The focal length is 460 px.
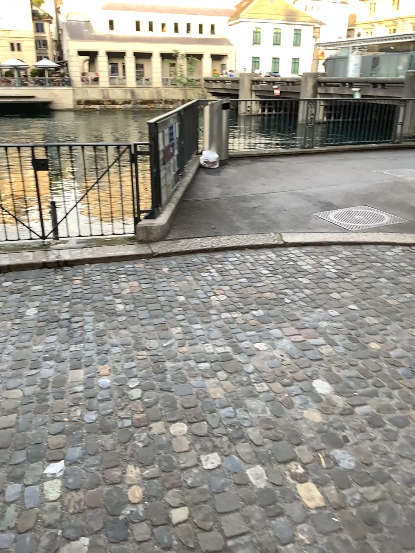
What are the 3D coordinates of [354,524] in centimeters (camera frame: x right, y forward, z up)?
(53, 168, -91)

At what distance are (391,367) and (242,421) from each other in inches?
39.6

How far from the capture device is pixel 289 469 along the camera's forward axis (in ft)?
6.38

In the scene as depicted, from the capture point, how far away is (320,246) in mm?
4859

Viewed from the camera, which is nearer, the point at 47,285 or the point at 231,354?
the point at 231,354

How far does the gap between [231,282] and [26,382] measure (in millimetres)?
1916

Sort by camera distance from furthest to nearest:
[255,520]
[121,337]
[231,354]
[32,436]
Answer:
[121,337], [231,354], [32,436], [255,520]

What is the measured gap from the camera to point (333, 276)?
13.3ft

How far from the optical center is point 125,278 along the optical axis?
410cm

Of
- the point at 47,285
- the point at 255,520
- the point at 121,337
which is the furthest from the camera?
the point at 47,285

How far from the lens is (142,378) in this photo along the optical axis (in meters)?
2.62

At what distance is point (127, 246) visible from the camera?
4859 millimetres

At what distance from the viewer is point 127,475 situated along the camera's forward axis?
76.2 inches

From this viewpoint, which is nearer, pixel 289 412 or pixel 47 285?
pixel 289 412

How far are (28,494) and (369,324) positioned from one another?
2338 millimetres

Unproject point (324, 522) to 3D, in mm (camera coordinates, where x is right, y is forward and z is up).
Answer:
(425, 1692, -909)

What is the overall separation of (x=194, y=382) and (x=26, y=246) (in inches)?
117

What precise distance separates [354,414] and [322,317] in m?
1.10

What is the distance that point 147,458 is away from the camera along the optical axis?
2029mm

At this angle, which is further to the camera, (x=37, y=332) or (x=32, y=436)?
(x=37, y=332)

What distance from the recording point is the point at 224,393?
2473 millimetres

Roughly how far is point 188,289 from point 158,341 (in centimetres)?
90

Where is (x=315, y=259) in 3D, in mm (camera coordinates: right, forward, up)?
(1043, 4492, 152)
